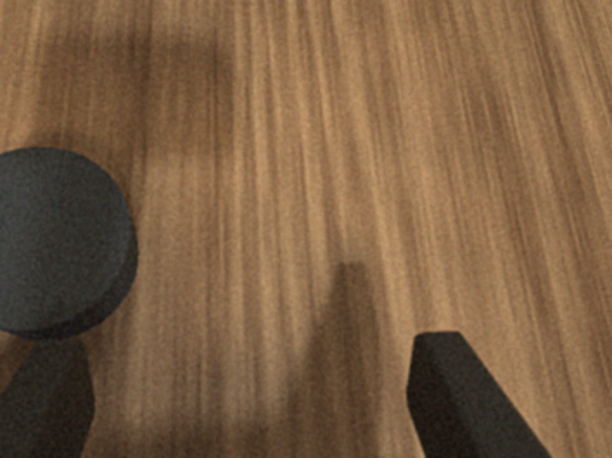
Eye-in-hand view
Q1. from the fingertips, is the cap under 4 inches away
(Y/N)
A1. Y

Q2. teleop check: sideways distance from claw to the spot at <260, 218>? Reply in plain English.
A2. Measured sideways from the fingers, the position of the spot at <260, 218> is 0.1 inches right.

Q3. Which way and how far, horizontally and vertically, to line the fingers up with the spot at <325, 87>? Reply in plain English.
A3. The end effector points straight at the spot at <325, 87> after shifting 0.8 inches right and 1.2 inches up.

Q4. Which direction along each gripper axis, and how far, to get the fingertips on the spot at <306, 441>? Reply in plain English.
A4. Measured from the fingertips in the gripper frame, the spot at <306, 441> lies 0.5 inches right, 1.2 inches down and 0.4 inches forward.

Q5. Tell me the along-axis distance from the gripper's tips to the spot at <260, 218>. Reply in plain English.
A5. Projected onto the approach axis, the distance from the fingertips to the spot at <260, 218> comes to 1.8 inches.

